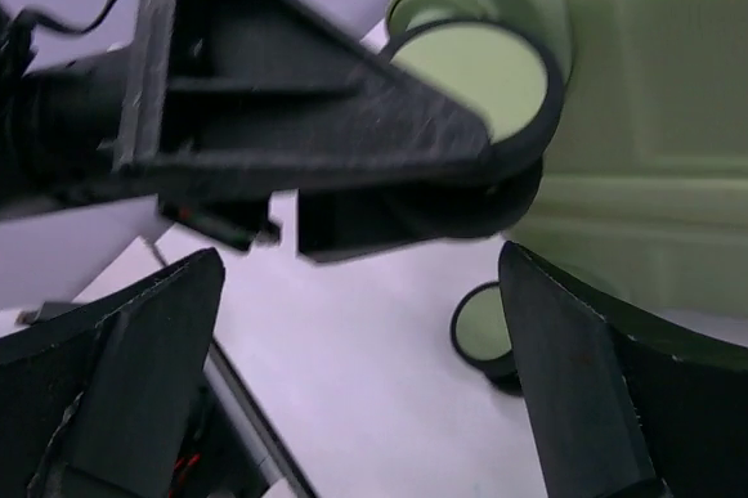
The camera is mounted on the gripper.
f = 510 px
remaining end effector advance to the wheel seen at 482,342:
56 mm.
the wheel seen at 482,342 left or right of hand:
Right.
